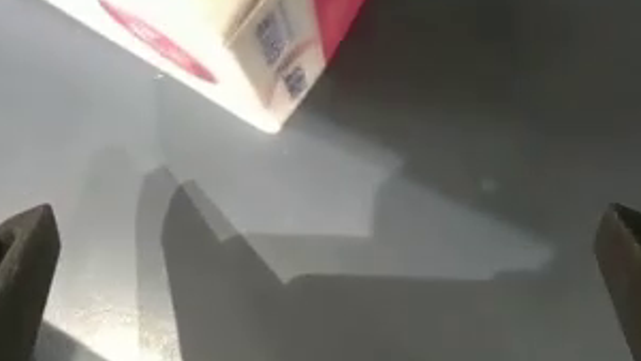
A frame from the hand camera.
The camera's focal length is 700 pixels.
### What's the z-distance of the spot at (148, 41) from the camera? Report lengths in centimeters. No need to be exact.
15 cm

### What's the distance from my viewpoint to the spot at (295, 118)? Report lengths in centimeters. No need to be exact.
17 cm

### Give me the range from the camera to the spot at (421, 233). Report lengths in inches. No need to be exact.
6 in

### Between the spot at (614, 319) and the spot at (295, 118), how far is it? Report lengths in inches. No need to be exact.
3 in

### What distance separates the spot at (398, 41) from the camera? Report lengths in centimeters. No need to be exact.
17 cm

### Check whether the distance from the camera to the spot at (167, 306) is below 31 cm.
Yes

